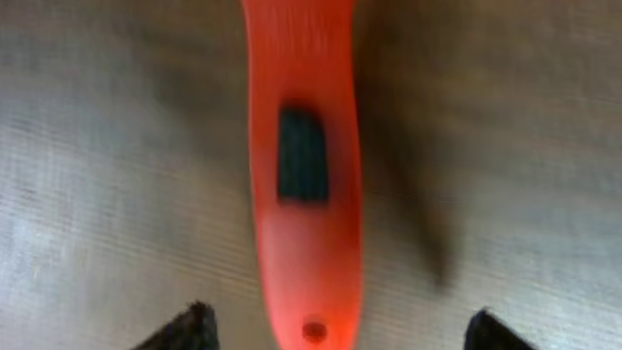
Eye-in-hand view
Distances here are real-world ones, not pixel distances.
Find the distance between pixel (x=19, y=318) and pixel (x=394, y=279).
0.098 m
Which has the larger depth value, pixel (x=397, y=131) or pixel (x=19, y=318)?
pixel (x=19, y=318)
distance camera pixel (x=99, y=159)
0.106 m
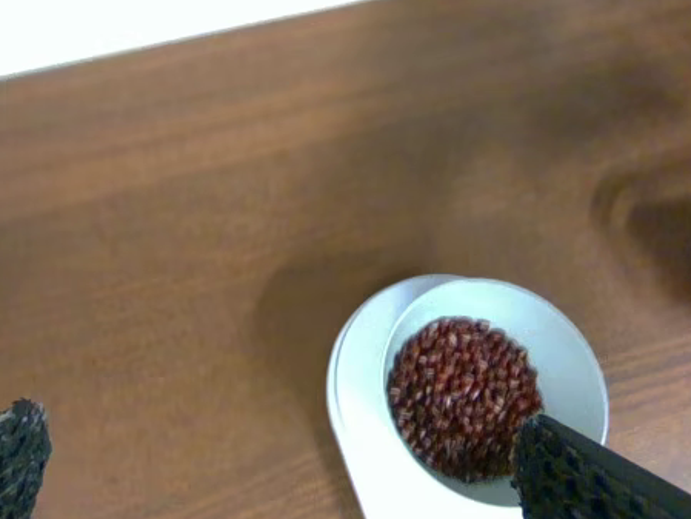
Find the distance between pixel (x=657, y=91) and pixel (x=604, y=301).
0.233 m
Which has the larger depth value, pixel (x=253, y=197) or pixel (x=674, y=79)?
pixel (x=674, y=79)
distance camera pixel (x=484, y=467)
0.293 m
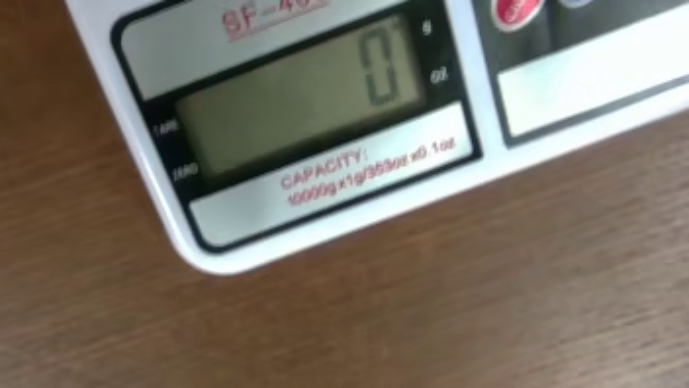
Find the distance between pixel (x=47, y=167) and pixel (x=658, y=271).
0.161 m
Which has the larger depth value, pixel (x=47, y=167) or pixel (x=643, y=238)?
pixel (x=643, y=238)
distance camera pixel (x=658, y=271)
0.179 m
